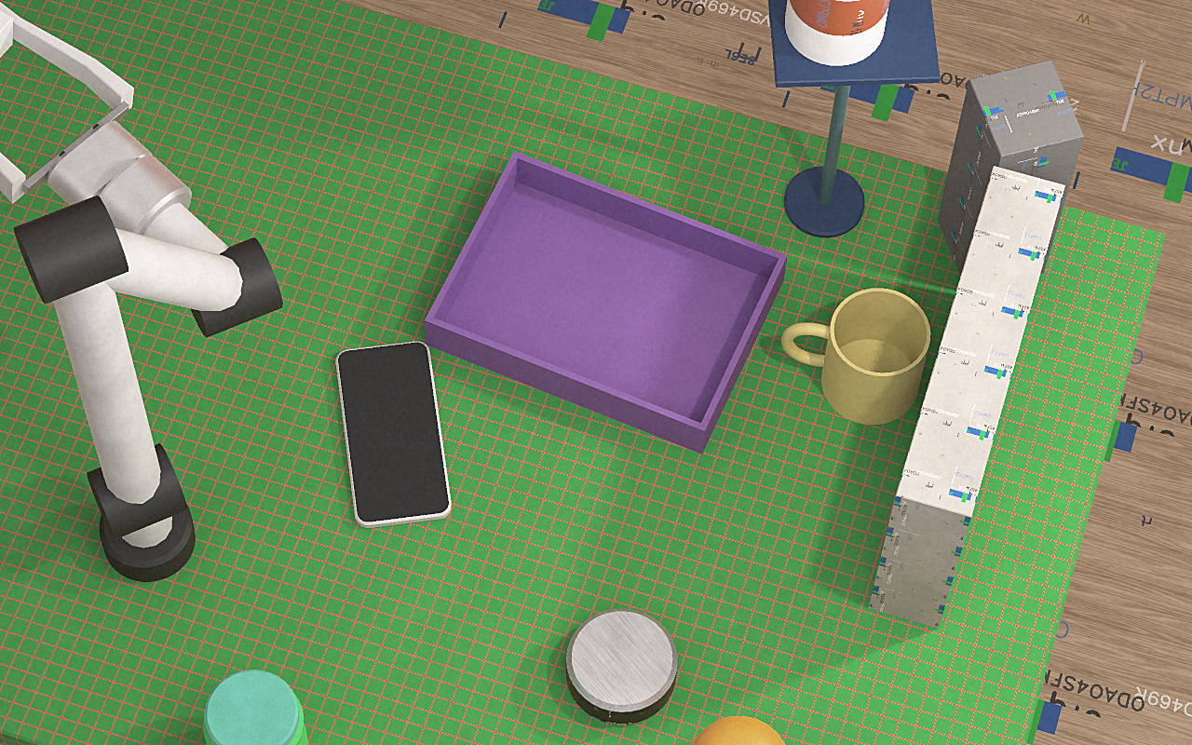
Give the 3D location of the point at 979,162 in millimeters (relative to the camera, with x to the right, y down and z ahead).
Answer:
(300, -164, 2437)

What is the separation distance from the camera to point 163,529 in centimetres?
239.3

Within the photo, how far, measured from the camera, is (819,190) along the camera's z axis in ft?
8.524

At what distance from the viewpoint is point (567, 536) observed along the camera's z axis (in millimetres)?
2453

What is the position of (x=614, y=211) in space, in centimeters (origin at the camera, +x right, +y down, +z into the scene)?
(1.5, -13.3, 257.6)

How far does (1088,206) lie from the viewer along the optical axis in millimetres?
3713

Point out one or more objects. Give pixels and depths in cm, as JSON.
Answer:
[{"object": "phone", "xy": [393, 434], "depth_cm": 248.3}, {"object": "box", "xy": [965, 397], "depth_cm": 228.8}]

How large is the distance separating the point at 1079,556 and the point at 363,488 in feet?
4.173

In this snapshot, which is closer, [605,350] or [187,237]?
[187,237]

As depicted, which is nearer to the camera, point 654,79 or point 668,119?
point 668,119

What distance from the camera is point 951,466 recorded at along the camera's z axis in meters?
2.261

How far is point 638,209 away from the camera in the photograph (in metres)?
2.556

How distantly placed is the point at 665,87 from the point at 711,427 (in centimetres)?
135.3

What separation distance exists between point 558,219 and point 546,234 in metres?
0.018

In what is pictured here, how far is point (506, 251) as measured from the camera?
8.432ft

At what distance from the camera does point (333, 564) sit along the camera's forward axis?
95.99 inches

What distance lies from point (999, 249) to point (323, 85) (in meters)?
0.632

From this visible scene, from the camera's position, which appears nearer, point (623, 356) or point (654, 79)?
point (623, 356)
